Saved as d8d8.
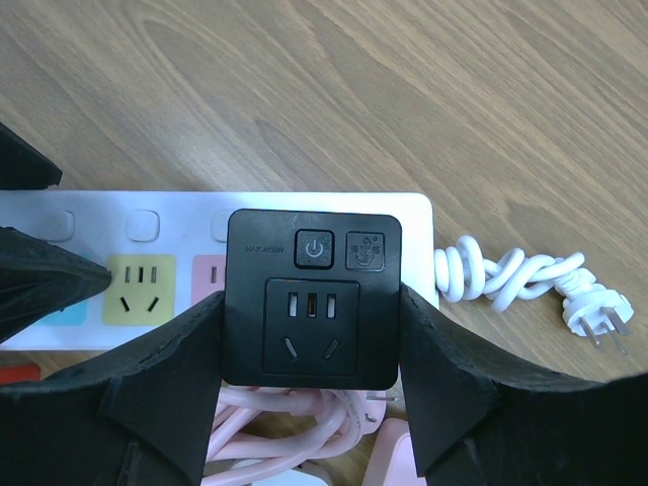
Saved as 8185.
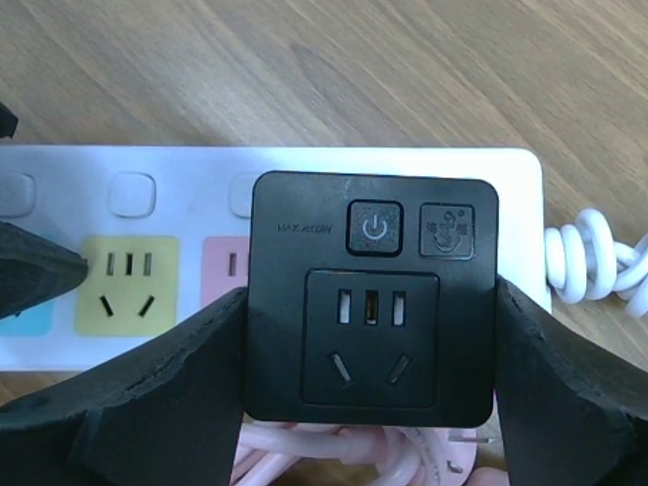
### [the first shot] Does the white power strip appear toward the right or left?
left

